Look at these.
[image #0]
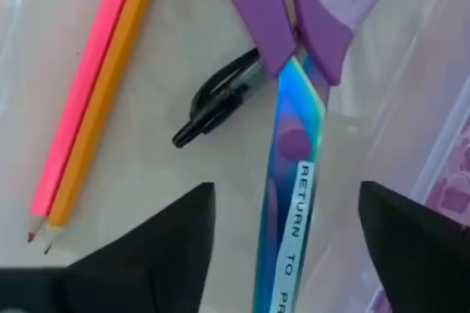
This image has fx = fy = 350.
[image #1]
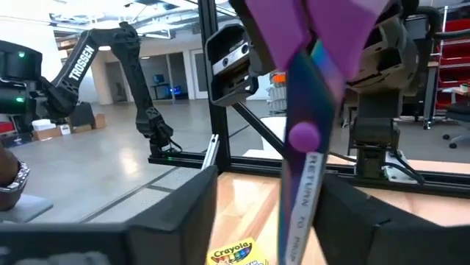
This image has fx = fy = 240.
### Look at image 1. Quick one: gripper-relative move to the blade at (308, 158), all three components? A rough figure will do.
right 1cm, up 2cm and back 3cm

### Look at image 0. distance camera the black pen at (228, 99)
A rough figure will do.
~13cm

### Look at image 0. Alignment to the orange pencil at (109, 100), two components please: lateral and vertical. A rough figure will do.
left 6cm and up 2cm

